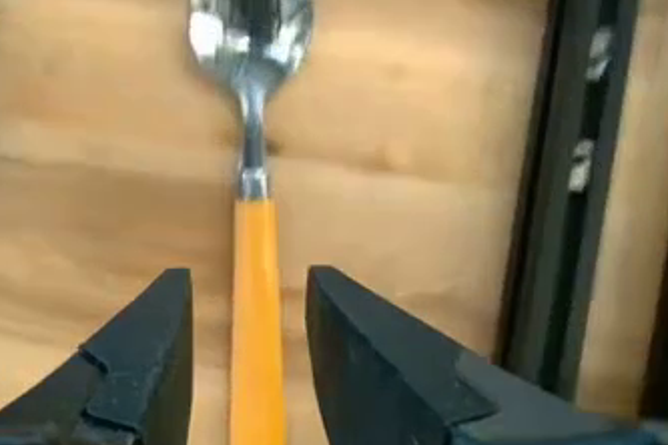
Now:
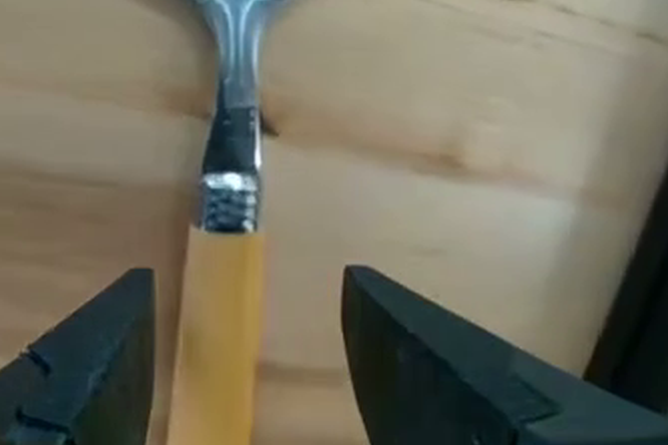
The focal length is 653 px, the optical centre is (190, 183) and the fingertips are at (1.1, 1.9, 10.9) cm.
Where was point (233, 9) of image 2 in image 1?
[247, 88]
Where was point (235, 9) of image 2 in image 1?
[248, 88]
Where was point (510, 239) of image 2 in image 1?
[423, 208]
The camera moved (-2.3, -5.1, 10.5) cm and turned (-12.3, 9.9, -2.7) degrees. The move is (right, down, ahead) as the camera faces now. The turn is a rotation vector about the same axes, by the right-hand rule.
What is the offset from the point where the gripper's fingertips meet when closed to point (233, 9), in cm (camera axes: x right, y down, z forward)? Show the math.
In image 1: (247, 88)
Lens distortion: small
With the camera's turn undone = (247, 88) rotated by (12.3, -9.9, 2.7) degrees = (142, -62)
Shift in x = 142 - 233 = -91 px
Pixels from centre = 142 - 190 = -48 px
Depth = (focal length * move right - pixels from centre * move ahead) / shift = (653 * (-2.3) - (-48) * 10.5) / (-91) = (-1501.9 - (-504)) / (-91) = -997.9 / (-91) = 11.0 cm
Right of the camera = (x - centre x) * depth / focal length = (233 - 190) * 11.0 / 653 = 0.7 cm
Down from the camera = (y - centre y) * depth / focal length = (9 - 183) * 11.0 / 653 = -2.9 cm
From the fingertips = (right, down, depth) - fingertips = (0.7, -2.9, 11.0) - (1.1, 1.9, 10.9) = (-0.4, -4.8, 0.1) cm
Would the fingertips close on that exact spot? no
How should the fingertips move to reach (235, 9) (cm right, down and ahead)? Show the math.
In image 1: (248, 88)
Lens distortion: small
With the camera's turn undone = (248, 88) rotated by (12.3, -9.9, 2.7) degrees = (143, -62)
Shift in x = 143 - 235 = -92 px
Pixels from centre = 143 - 190 = -47 px
Depth = (focal length * move right - pixels from centre * move ahead) / shift = (653 * (-2.3) - (-47) * 10.5) / (-92) = (-1501.9 - (-493.5)) / (-92) = -1008.4 / (-92) = 11.0 cm
Right of the camera = (x - centre x) * depth / focal length = (235 - 190) * 11.0 / 653 = 0.8 cm
Down from the camera = (y - centre y) * depth / focal length = (9 - 183) * 11.0 / 653 = -2.9 cm
From the fingertips = (right, down, depth) - fingertips = (0.8, -2.9, 11.0) - (1.1, 1.9, 10.9) = (-0.3, -4.8, 0.1) cm
Would the fingertips close on that exact spot? no
